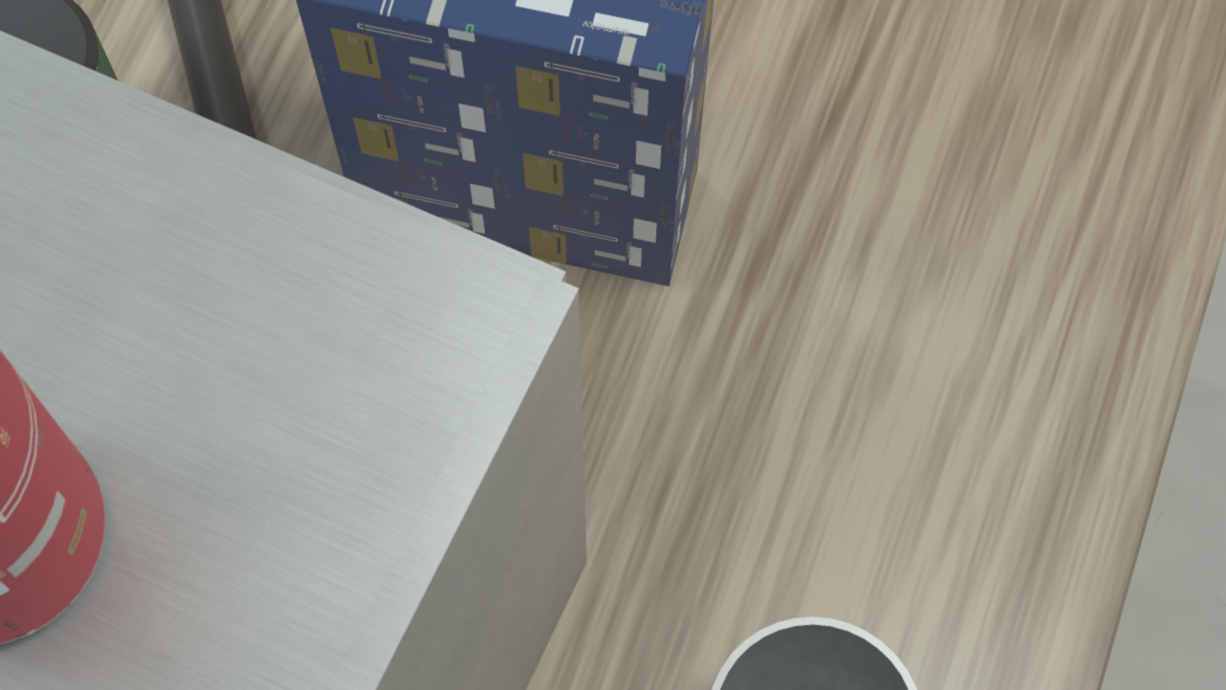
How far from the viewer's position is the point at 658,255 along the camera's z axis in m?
0.896

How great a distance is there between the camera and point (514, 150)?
32.75 inches

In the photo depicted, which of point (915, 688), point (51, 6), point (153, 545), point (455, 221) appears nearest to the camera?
point (153, 545)

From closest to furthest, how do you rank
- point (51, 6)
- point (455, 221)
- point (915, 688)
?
1. point (915, 688)
2. point (51, 6)
3. point (455, 221)

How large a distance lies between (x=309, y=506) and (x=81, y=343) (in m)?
0.085

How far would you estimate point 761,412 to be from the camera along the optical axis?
0.905 meters

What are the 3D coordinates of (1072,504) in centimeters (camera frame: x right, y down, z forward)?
(20.4, 7.1, 89.0)

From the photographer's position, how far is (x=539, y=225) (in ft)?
2.940

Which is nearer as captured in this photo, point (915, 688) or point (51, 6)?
point (915, 688)

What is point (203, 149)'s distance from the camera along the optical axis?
0.609 m

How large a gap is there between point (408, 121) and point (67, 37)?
152 millimetres

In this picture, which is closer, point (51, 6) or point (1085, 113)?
point (51, 6)

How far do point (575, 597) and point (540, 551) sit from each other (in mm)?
143

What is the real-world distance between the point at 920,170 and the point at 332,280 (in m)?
0.428

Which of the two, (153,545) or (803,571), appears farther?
(803,571)

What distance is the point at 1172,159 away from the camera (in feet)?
3.124

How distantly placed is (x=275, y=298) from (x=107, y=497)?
7.5 centimetres

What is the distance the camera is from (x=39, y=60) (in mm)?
620

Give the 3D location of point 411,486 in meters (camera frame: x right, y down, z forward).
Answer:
(-0.057, 0.040, 0.570)

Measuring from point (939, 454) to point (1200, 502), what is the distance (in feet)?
2.585

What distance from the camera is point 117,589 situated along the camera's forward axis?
0.559m

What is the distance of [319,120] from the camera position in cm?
95.8

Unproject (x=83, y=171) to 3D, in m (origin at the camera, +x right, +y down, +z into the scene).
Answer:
(-0.160, -0.053, 0.606)
